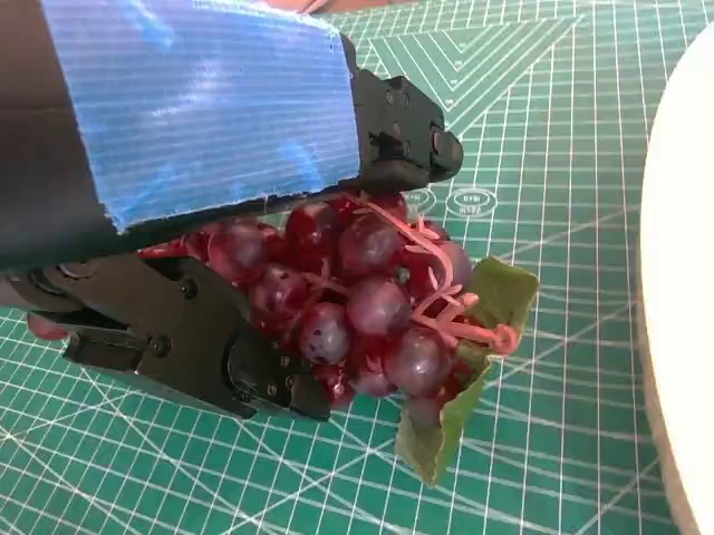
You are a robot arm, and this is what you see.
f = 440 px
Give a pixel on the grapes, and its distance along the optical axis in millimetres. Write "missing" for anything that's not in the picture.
(357, 302), 113 millimetres
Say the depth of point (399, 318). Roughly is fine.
114 millimetres
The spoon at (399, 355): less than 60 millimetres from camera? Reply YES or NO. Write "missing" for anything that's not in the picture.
missing
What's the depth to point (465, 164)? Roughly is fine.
198 millimetres
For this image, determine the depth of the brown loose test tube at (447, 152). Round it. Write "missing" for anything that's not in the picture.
missing
